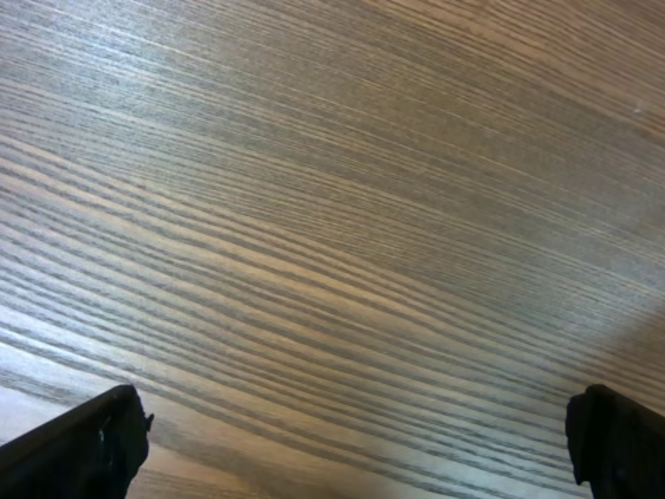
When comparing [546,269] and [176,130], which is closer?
[176,130]

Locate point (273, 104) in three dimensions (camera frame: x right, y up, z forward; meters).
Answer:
(-0.029, 0.071, 0.224)

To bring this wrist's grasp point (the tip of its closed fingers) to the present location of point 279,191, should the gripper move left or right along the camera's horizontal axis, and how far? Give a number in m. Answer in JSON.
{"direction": "left", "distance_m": 0.033}

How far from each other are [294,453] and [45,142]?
20.6 centimetres

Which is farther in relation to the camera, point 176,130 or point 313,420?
point 313,420

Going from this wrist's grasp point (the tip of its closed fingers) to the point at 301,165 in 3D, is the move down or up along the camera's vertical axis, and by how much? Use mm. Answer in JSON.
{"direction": "up", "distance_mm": 76}

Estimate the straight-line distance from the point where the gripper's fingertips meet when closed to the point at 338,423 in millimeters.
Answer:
174

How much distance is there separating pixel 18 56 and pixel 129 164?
6.5 centimetres

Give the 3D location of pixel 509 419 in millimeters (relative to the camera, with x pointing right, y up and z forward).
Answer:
(107, -102, 263)

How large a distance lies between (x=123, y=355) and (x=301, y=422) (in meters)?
0.101

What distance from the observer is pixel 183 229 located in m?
0.232

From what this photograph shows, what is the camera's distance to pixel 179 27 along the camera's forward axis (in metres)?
0.215

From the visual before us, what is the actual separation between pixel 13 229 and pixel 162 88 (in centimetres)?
10.0

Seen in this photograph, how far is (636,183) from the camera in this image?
0.242m

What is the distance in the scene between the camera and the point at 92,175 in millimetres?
225

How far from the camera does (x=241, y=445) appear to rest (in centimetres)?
25.5

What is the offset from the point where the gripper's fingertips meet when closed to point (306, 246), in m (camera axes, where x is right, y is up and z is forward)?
(-0.019, 0.036, 0.142)

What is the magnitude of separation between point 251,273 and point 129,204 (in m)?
0.068

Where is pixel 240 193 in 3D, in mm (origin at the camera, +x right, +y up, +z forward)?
(-46, 28, 231)

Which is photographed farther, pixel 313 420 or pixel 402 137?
pixel 313 420

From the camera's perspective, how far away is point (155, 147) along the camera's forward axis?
225 millimetres

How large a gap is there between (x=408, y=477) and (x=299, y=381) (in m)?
0.091

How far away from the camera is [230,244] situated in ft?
0.770

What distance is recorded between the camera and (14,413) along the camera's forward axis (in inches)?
9.59

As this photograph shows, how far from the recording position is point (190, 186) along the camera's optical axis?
0.229 meters
